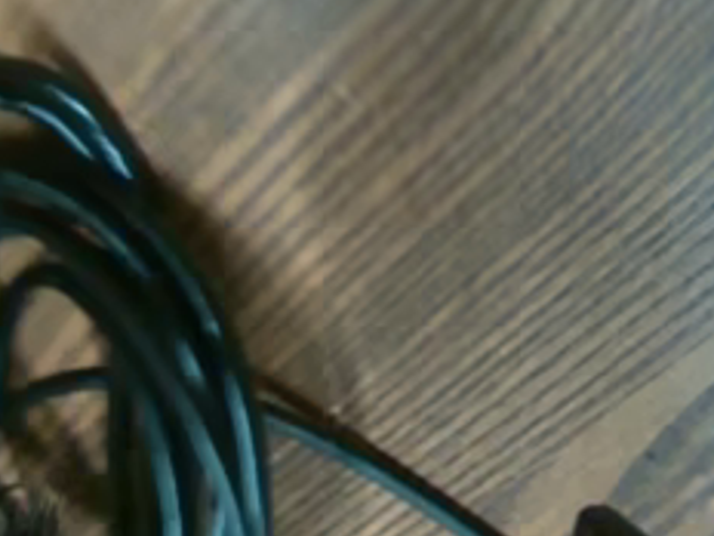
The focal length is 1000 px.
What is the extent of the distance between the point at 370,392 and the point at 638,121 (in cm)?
6.7

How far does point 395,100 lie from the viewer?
0.485ft

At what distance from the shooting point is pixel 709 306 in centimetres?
15.0

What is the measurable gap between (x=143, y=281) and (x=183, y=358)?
0.048ft

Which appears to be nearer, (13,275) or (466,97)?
(466,97)

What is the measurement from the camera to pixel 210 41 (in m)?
0.152

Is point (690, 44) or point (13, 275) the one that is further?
point (13, 275)

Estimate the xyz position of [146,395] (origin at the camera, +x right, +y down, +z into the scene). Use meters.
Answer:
(-0.036, 0.021, 0.169)

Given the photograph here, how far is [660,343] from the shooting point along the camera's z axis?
15.5 centimetres

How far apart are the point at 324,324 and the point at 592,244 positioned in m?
0.048

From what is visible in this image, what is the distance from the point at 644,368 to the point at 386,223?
1.80 inches

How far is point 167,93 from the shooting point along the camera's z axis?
6.25 inches

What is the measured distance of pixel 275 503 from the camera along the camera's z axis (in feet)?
0.644

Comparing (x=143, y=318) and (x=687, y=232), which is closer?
(x=687, y=232)

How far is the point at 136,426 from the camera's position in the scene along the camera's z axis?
17.4 centimetres

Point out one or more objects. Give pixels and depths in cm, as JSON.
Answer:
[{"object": "coil", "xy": [109, 346], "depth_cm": 17.0}]

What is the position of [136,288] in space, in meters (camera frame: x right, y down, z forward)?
(-0.037, 0.003, 0.167)

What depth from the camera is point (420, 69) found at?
0.473 feet
